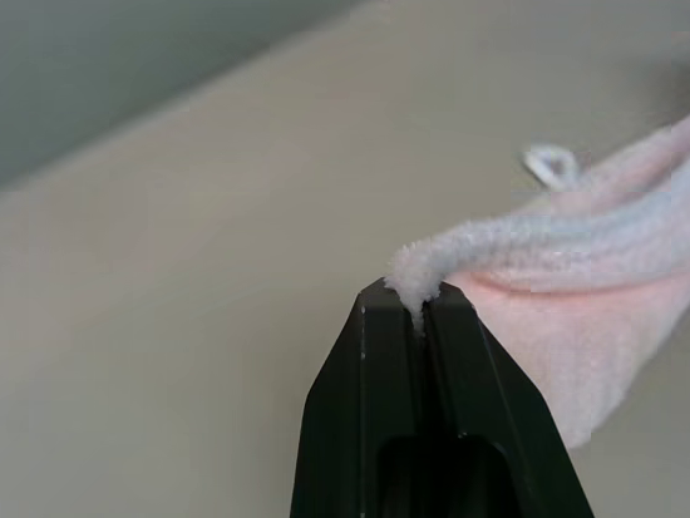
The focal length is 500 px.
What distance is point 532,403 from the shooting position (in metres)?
0.064

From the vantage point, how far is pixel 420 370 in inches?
2.80

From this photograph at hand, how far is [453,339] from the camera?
0.234 ft

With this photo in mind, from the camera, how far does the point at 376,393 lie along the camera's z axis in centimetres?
6.3

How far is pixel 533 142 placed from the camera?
33.0cm

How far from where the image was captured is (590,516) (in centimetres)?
5.4

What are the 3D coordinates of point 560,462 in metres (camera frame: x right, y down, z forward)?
(0.026, 0.024, 0.058)

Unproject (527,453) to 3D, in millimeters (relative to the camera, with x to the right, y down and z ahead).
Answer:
(22, 23, 58)

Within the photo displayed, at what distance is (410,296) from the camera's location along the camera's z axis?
8.2 cm

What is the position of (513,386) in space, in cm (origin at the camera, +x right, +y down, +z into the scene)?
(2.2, 1.7, 6.5)

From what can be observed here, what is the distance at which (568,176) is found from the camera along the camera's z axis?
11.51 inches

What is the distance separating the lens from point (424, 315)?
7.9cm
